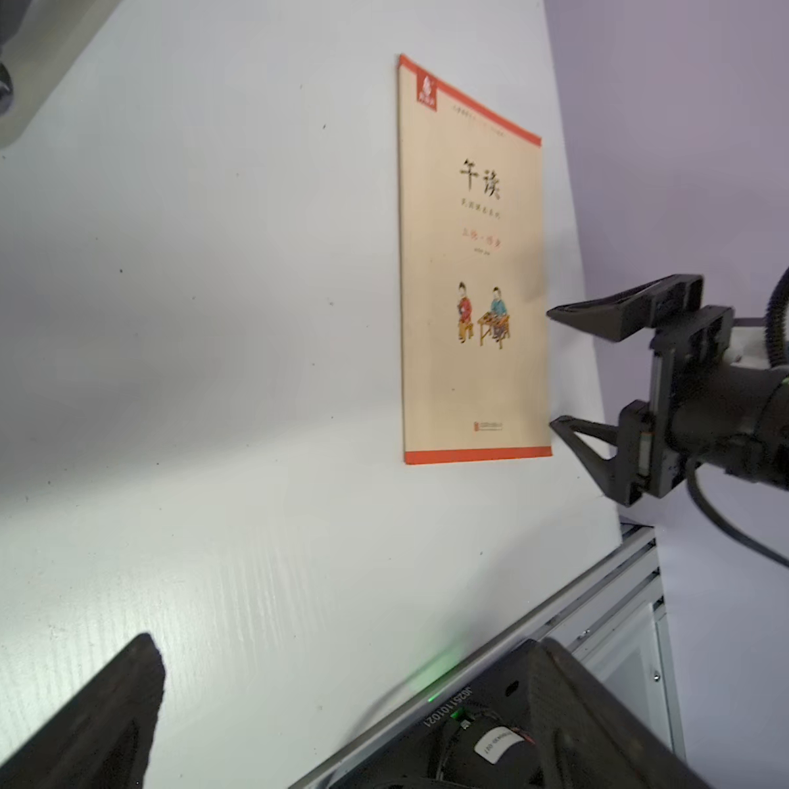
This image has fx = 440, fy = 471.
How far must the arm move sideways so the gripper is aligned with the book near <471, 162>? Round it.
10 centimetres to the right

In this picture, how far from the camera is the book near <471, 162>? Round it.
Around 34 centimetres

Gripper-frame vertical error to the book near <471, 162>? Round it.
9 centimetres up

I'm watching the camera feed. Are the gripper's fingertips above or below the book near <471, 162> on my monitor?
Below

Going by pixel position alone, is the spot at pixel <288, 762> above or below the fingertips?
Below

